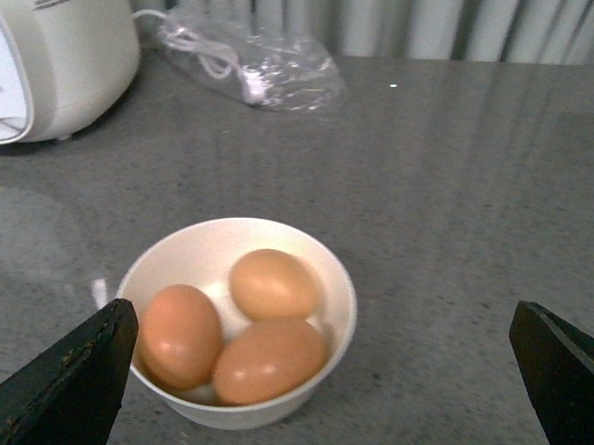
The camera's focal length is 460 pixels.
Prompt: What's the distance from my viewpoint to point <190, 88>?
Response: 505 millimeters

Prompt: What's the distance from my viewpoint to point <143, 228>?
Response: 331 millimeters

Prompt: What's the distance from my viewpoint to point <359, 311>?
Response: 286 millimeters

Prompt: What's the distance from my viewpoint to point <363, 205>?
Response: 365 millimeters

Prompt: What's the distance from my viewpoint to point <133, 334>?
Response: 101 millimeters

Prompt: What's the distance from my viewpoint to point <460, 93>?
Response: 527 millimeters

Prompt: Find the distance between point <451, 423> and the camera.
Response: 236 millimeters

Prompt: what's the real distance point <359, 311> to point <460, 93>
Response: 347 millimeters

